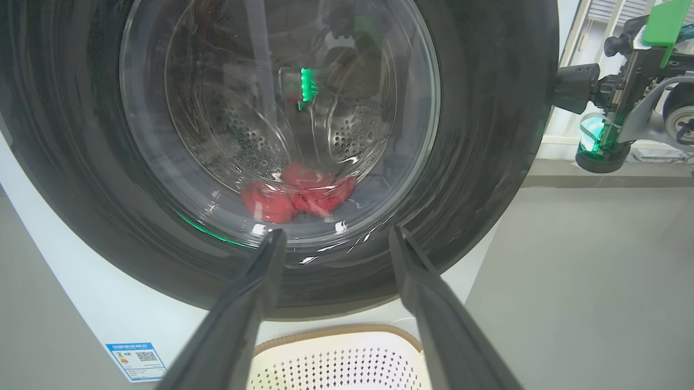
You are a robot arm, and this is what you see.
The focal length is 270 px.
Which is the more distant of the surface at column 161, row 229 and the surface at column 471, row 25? the surface at column 161, row 229
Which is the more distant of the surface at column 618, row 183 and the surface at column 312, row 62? the surface at column 618, row 183
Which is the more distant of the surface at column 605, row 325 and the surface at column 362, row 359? the surface at column 605, row 325
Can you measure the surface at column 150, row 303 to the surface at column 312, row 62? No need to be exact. 37 centimetres
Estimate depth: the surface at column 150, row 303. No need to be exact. 34 centimetres
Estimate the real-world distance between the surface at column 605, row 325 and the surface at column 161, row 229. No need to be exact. 91 centimetres
